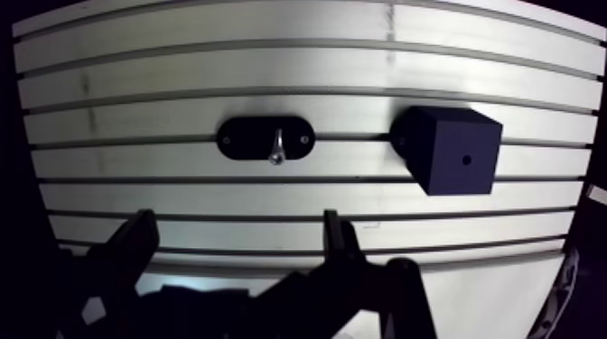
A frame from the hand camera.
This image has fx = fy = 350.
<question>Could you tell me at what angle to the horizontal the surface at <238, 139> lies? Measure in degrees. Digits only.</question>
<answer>11</answer>
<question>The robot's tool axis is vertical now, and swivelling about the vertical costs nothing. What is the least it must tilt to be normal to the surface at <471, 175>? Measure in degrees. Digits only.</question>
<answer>1</answer>
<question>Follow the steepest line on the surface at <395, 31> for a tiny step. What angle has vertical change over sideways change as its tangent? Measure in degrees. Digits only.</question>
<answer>0</answer>
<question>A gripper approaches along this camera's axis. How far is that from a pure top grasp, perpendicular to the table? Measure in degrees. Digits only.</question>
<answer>21</answer>
